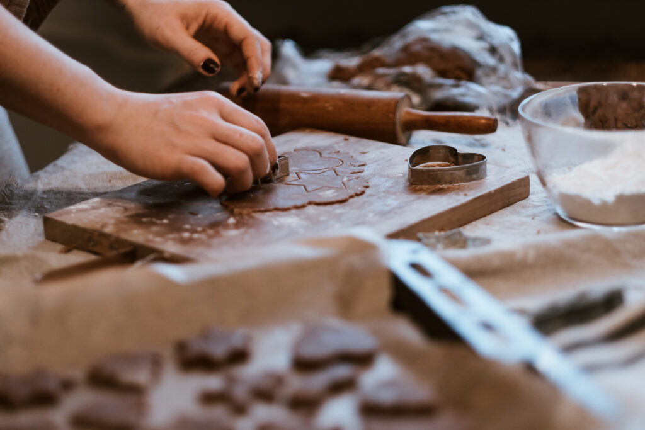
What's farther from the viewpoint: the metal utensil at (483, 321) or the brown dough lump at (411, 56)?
The brown dough lump sits farther back.

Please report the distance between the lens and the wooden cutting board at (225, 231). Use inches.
About 29.4in.

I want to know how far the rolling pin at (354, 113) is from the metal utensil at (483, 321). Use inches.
Approximately 18.0in.

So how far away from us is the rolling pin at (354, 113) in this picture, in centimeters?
99.1cm, roughly.

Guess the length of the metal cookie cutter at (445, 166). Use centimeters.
Probably 6.9cm.

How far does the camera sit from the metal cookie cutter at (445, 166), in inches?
Estimated at 33.3in.

